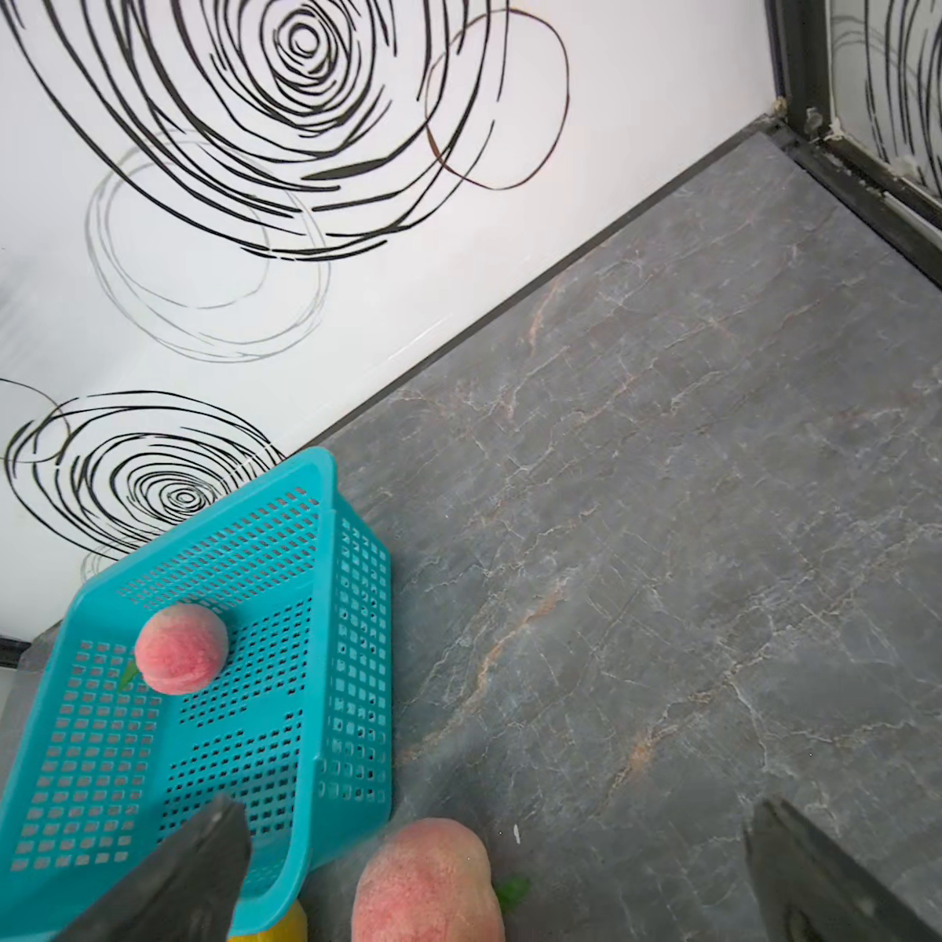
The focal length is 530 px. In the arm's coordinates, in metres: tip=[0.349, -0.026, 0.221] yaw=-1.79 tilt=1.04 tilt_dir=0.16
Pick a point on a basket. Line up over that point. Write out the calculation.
Basket: at (275, 557)
Going straight down, the gripper lands at: (750, 763)
Offset right in the picture ~ -0.353 m
Offset up in the picture ~ 0.145 m
Picture right, in the arm's axes = (cos(yaw), sin(yaw)) = (cos(-1.79), sin(-1.79)) = (-0.217, -0.976)
Picture up, in the arm's axes = (-sin(yaw), cos(yaw)) = (0.976, -0.217)
Move = offset right * picture right + offset up * picture up = -0.353 * (-0.217, -0.976) + 0.145 * (0.976, -0.217) = (0.218, 0.313) m
Goal = tip + move = (0.349, -0.026) + (0.218, 0.313) = (0.567, 0.287) m
Distance to move = sqrt(0.218**2 + 0.313**2) = 0.381 m
Already lined up (within 0.02 m)? 0.381 >= 0.02, so no
